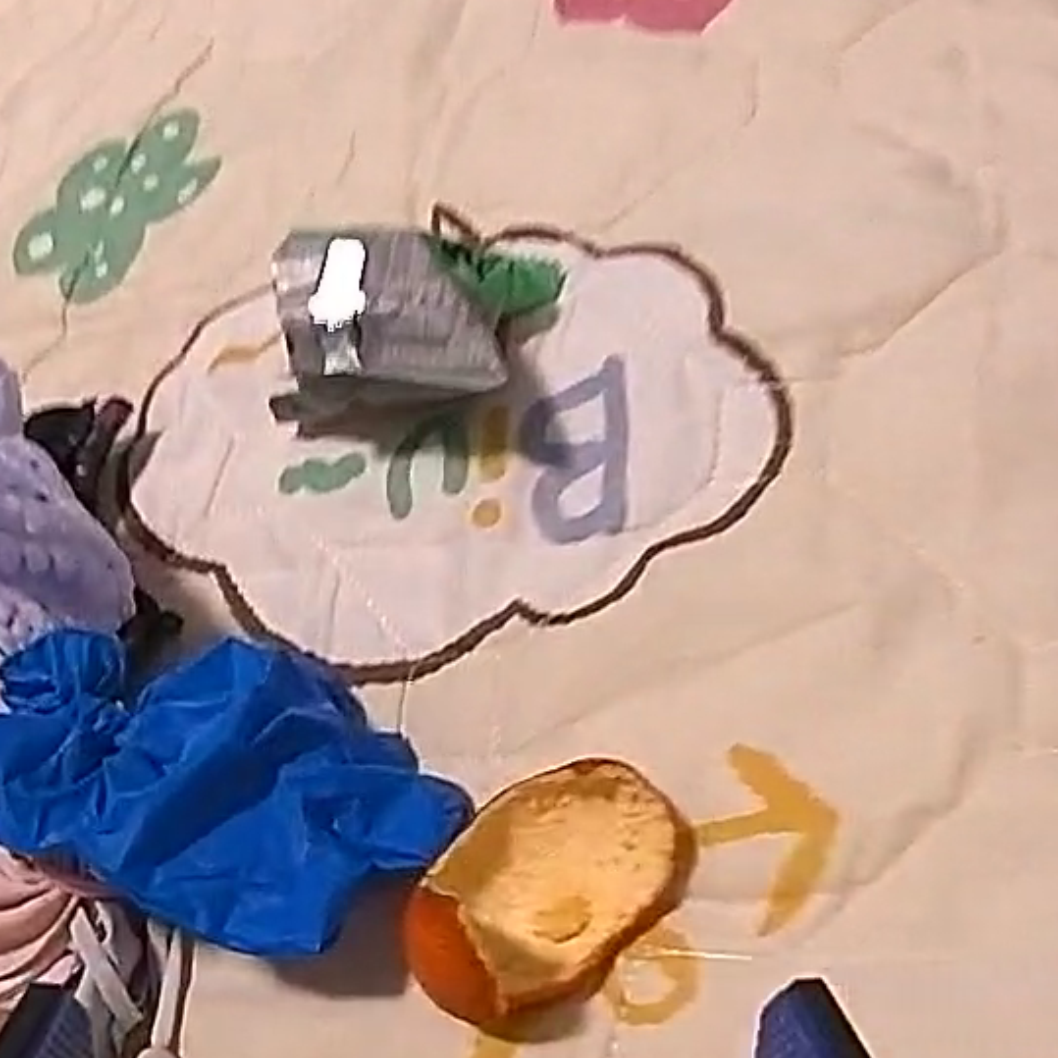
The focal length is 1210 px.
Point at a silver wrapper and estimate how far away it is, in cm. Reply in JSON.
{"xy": [385, 315], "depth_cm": 27.9}
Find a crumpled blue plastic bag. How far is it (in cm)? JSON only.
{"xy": [187, 797], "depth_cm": 23.7}
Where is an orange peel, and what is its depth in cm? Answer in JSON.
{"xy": [554, 888], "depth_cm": 23.6}
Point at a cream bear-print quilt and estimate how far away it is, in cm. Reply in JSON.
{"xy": [915, 240], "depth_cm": 26.6}
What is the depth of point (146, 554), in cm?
33.4
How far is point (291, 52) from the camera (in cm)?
42.7
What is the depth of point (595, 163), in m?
0.328
